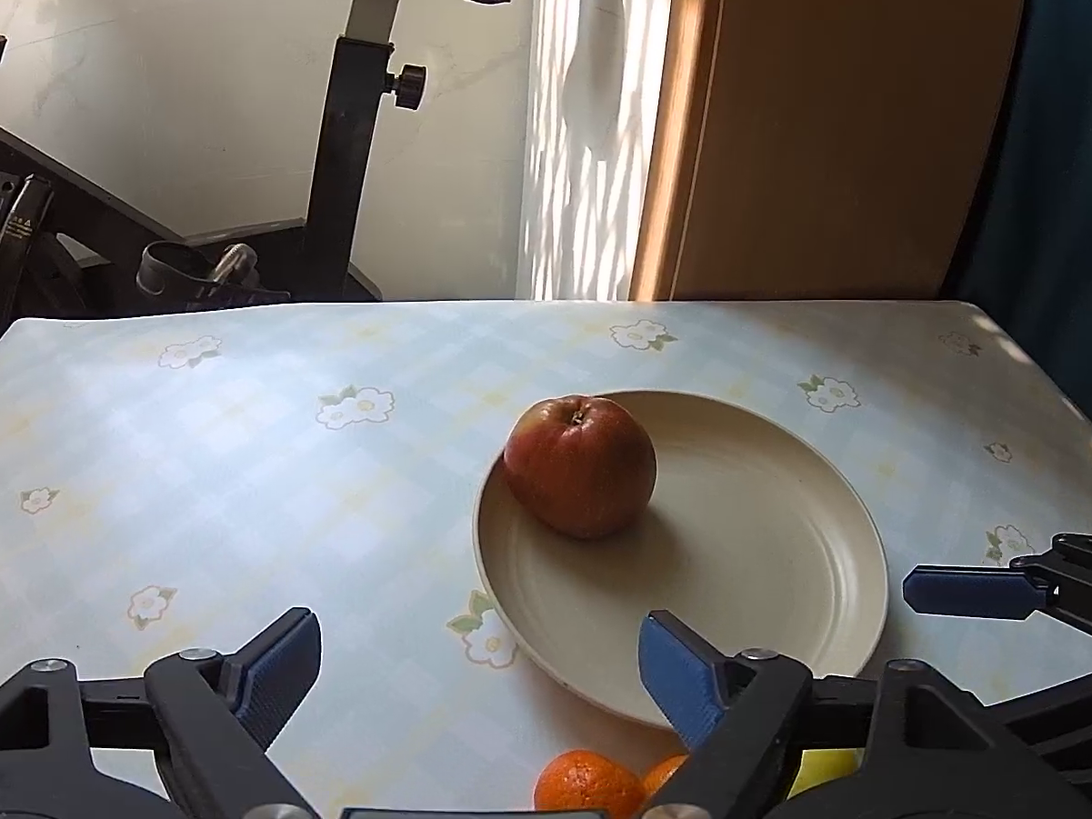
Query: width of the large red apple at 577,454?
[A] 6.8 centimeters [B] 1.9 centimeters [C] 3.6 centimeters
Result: A
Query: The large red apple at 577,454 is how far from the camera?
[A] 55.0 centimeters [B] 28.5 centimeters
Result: B
